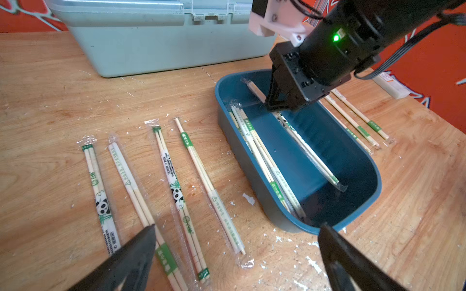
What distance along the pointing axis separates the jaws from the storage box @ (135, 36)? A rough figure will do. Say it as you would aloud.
Two hundred forty-one millimetres
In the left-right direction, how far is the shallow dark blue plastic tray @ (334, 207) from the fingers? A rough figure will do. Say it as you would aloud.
Right one hundred thirty-nine millimetres
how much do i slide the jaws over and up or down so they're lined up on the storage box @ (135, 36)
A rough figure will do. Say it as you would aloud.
Left one hundred sixty-one millimetres; up one hundred ten millimetres
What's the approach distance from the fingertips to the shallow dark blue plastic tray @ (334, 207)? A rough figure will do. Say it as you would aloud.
One hundred three millimetres
